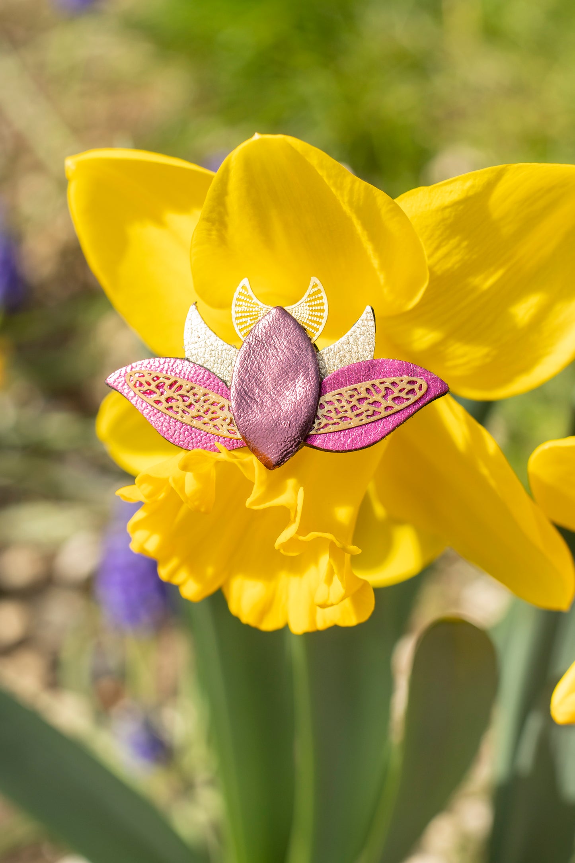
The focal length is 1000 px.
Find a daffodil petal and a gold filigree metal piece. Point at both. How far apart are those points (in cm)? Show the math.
Daffodil petal: at (302, 237), depth: about 15.3 cm
Gold filigree metal piece: at (365, 402), depth: about 15.1 cm
Offset across the image: about 2.7 cm
Depth offset = 15.3 - 15.1 = 0.2 cm
Straight-line distance = sqrt(offset across the image^2 + depth offset^2) = sqrt(2.7^2 + 0.2^2) = 2.7 cm
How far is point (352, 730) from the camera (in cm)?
21.1
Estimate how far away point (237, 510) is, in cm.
16.3
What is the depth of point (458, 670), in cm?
18.7
